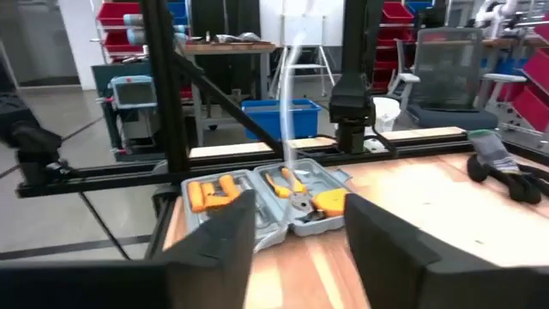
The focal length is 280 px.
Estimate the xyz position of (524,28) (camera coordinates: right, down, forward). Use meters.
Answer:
(2.289, -1.169, 2.534)

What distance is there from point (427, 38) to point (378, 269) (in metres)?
2.535

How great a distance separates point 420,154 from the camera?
609 millimetres

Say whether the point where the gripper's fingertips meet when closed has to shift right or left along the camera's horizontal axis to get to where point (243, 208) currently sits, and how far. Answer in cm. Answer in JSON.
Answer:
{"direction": "left", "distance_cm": 2.1}

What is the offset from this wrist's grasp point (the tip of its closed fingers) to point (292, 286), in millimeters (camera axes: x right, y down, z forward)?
(8, 121, 187)

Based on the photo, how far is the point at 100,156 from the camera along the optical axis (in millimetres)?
2566

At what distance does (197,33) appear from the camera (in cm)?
360.3

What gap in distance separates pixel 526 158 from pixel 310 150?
457mm

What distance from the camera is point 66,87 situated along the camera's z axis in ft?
17.210

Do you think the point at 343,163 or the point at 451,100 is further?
the point at 451,100

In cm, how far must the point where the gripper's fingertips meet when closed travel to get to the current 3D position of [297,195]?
32.5

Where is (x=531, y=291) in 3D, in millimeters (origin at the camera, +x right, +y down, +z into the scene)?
(35, 18, 37)

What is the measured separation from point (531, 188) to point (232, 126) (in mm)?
2833

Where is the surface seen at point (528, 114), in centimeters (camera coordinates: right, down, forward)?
(230.8, -37.6, 250.6)

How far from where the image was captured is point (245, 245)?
83 mm

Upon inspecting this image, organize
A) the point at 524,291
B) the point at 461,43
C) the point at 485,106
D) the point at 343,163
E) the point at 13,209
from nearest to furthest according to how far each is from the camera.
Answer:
the point at 524,291 < the point at 343,163 < the point at 13,209 < the point at 461,43 < the point at 485,106

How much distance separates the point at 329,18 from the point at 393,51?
43.81 inches

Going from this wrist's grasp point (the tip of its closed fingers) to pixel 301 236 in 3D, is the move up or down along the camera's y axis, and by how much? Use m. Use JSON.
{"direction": "down", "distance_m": 0.089}

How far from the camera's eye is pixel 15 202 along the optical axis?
6.163ft

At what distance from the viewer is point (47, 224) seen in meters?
1.643

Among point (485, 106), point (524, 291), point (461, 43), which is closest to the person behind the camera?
point (524, 291)

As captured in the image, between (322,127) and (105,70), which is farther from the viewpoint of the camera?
(322,127)

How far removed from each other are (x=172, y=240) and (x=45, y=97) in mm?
6302

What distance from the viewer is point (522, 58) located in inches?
102.84

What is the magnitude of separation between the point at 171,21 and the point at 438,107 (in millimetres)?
2130

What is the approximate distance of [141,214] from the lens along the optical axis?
67.77 inches
